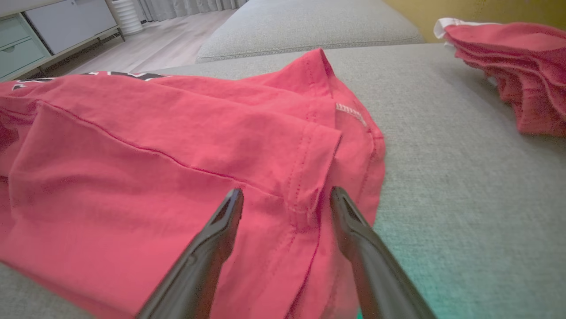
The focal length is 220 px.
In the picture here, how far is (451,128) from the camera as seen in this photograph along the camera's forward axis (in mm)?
153

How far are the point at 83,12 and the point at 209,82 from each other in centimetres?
285.5

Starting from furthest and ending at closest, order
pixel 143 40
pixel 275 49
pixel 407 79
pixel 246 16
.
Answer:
pixel 143 40 → pixel 246 16 → pixel 275 49 → pixel 407 79

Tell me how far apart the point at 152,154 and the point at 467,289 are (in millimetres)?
170

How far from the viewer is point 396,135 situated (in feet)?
0.502

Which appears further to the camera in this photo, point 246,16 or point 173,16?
point 173,16

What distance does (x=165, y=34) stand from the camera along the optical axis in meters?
2.333

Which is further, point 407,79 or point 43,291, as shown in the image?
point 407,79

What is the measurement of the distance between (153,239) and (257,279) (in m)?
0.060

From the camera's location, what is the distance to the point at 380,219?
114 millimetres

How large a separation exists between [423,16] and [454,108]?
0.505m

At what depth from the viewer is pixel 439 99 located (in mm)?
179

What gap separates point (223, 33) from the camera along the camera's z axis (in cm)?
54.2

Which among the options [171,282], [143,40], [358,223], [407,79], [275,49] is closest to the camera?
[171,282]

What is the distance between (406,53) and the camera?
0.267 meters

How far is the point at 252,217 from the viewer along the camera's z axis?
0.371ft

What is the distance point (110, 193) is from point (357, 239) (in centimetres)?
13.8

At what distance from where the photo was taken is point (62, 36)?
1701 mm

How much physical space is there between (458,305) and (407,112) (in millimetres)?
135

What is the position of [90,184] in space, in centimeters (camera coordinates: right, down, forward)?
(-11.5, 0.4, 12.7)

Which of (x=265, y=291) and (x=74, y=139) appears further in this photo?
(x=74, y=139)

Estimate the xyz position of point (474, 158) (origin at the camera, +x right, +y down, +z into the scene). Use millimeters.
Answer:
(120, -12, 134)

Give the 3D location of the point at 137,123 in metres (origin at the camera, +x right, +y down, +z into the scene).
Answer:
(-0.091, -0.034, 0.134)
